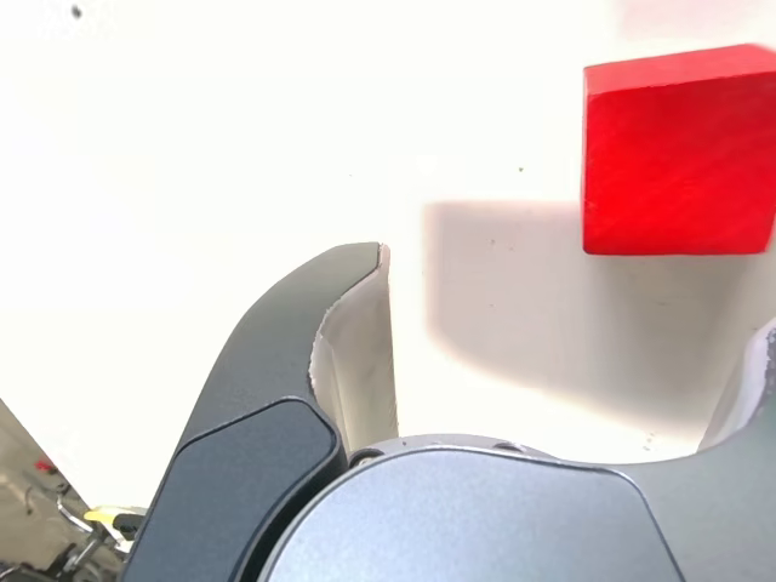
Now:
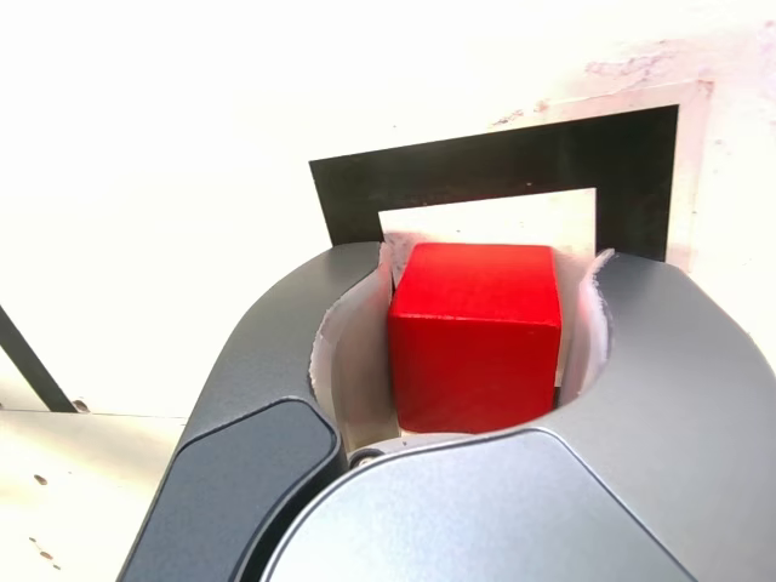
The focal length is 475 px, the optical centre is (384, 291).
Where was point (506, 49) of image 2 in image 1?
out of view
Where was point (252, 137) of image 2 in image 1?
out of view
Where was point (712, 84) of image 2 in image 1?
out of view
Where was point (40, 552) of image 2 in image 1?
out of view
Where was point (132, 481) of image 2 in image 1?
out of view
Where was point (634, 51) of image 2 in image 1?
out of view
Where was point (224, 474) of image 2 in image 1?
on the gripper
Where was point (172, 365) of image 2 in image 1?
out of view
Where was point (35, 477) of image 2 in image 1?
out of view
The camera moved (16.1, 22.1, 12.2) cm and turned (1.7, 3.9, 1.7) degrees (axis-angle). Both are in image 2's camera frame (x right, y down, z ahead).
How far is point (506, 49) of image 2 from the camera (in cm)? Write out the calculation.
Match in image 1: out of view, so can't triangulate
Depth by eye ≈ 11.4 cm
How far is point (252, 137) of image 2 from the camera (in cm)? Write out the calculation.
Match in image 1: out of view, so can't triangulate
Depth by eye ≈ 14.2 cm
